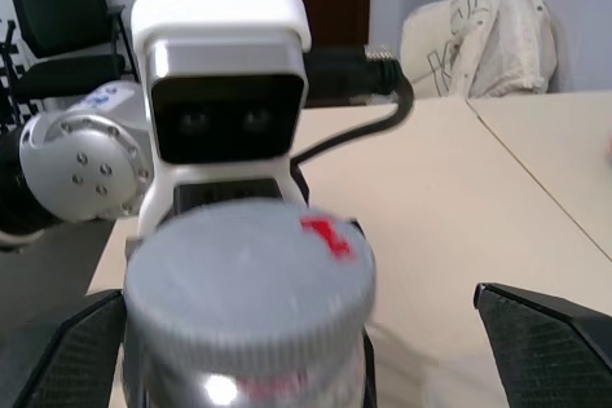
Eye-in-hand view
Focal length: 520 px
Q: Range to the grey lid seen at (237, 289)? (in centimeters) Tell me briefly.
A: The camera is separated from the grey lid seen at (237, 289) by 8.8 cm.
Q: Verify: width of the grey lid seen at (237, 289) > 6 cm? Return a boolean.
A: False
